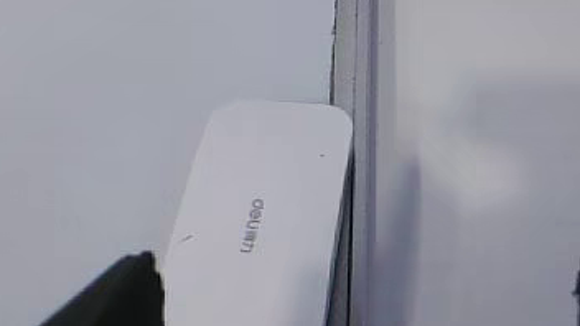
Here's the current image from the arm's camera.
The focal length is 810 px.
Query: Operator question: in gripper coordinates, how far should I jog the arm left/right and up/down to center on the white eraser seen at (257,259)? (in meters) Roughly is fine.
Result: The in-plane displacement from the gripper axis to the white eraser seen at (257,259) amounts to 0.04 meters to the left and 0.09 meters down.
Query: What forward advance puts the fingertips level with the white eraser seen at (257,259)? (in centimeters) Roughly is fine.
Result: The axial distance from the jaws to the white eraser seen at (257,259) is 15 centimeters.
